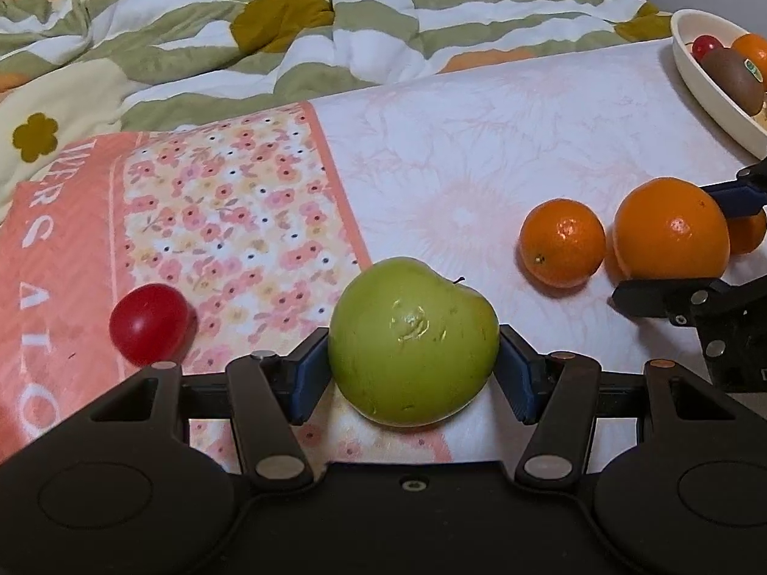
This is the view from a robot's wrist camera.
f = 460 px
> Turn the photo upside down with a half-turn. Is the green apple at (413, 341) then to the left or right of the cherry tomato at (153, 321)? Answer in JSON.
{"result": "left"}
> To separate the green apple at (413, 341) from the cherry tomato at (153, 321) by inserting the gripper between them, on which side of the green apple at (413, 341) does it enter in the image, left or right? Answer in JSON.
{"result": "left"}
